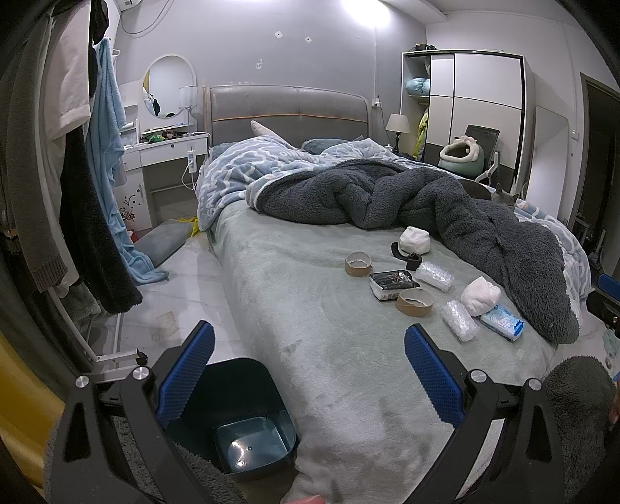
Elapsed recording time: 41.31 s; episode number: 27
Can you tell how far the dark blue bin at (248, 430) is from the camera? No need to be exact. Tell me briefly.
In camera coordinates, the dark blue bin at (248, 430) has a depth of 49 cm.

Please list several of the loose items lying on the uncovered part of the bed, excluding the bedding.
Two tape rolls, crumpled white items, clear plastic-wrapped items, a blue-and-white packet

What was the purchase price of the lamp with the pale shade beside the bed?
The price of the lamp cannot be determined from the photo.

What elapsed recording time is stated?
41.31 s

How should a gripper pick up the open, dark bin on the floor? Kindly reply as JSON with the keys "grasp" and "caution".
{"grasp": "Pinch one wall at the rim with one finger inside and one outside", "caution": "Lift slowly and keep it upright so that it does not tip or catch on the bed"}

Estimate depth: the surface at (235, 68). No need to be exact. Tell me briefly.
Measured from the camera, the surface at (235, 68) is 142 cm away.

